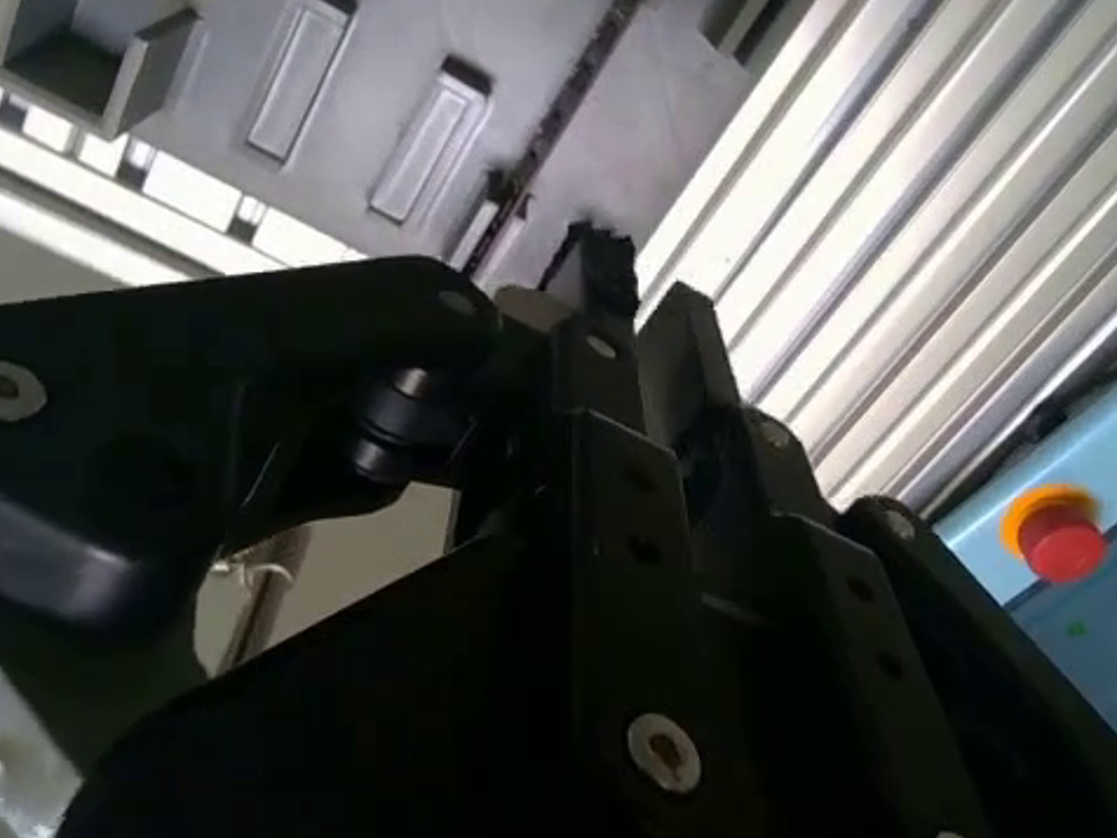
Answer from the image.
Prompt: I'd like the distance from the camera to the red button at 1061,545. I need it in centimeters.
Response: Approximately 34.2 cm.

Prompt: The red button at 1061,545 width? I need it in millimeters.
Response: Approximately 31 mm.

